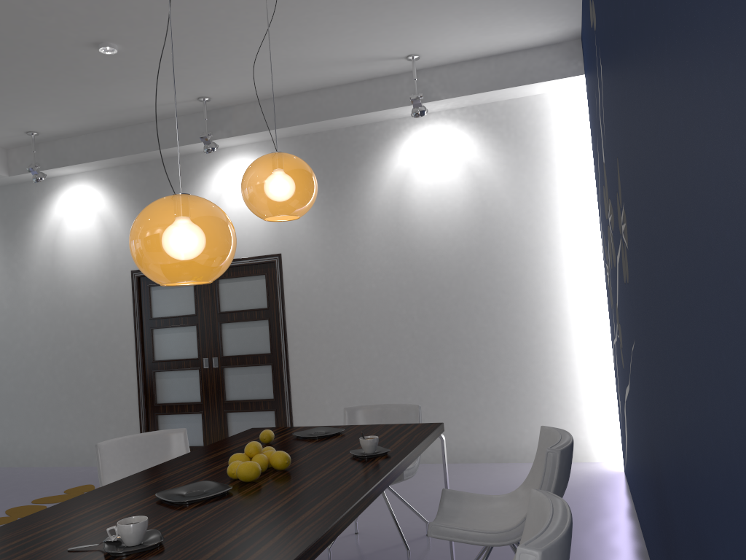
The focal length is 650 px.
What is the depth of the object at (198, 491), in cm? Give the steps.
Edges: (162, 500), (226, 484)
Actual size: about 23.3 cm
Size in the image = sqrt((226 - 162)^2 + (500 - 484)^2) = 66 px
Depth = focal length * actual size / size in the image = 650 * 23.3 / 66 = 229.5 cm
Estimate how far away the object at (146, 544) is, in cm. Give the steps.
Edges: (104, 551), (162, 536)
Actual size: about 16.7 cm
Size in the image = sqrt((162 - 104)^2 + (551 - 536)^2) = 60 px
Depth = focal length * actual size / size in the image = 650 * 16.7 / 60 = 180.9 cm
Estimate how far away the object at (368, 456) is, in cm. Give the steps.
Edges: (351, 453), (389, 449)
Actual size: about 16.5 cm
Size in the image = sqrt((389 - 351)^2 + (453 - 449)^2) = 38 px
Depth = focal length * actual size / size in the image = 650 * 16.5 / 38 = 282.2 cm
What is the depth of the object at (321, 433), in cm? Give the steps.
Edges: (294, 435), (344, 429)
Actual size: about 25.9 cm
Size in the image = sqrt((344 - 294)^2 + (435 - 429)^2) = 50 px
Depth = focal length * actual size / size in the image = 650 * 25.9 / 50 = 336.7 cm
